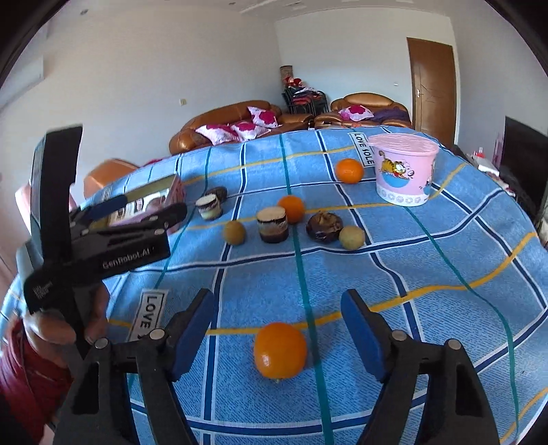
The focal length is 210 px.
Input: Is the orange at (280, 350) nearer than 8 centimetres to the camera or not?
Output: no
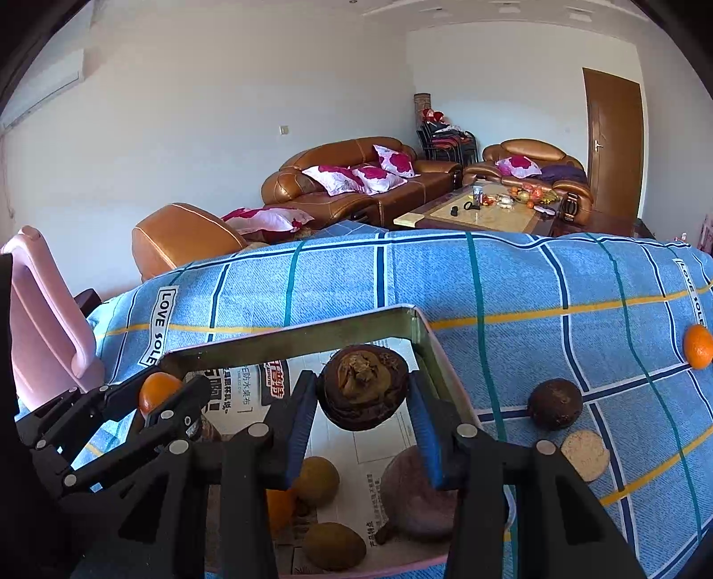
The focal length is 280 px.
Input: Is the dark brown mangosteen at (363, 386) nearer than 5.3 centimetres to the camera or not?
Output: no
